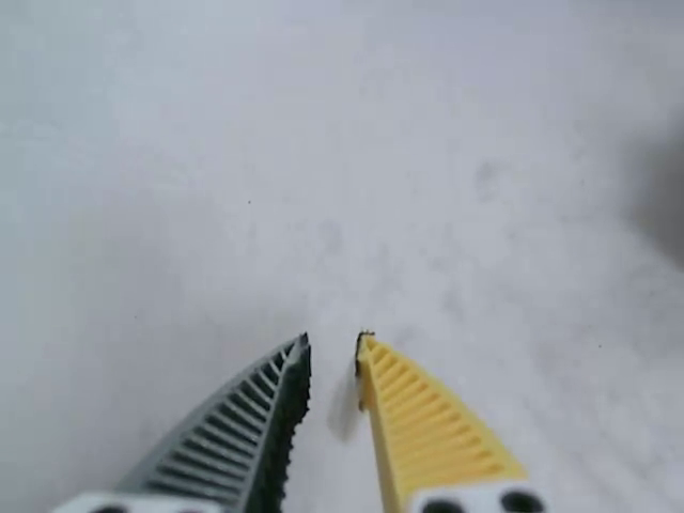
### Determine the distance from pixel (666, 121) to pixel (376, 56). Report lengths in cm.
Estimated: 14.5 centimeters.

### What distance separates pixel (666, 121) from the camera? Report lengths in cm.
Roughly 22.6 centimeters from the viewpoint.

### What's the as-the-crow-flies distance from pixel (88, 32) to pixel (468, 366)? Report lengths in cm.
approx 28.3 centimeters

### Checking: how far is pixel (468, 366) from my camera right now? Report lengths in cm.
I'd estimate 17.5 centimeters.

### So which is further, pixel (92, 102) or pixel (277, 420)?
Pixel (92, 102).

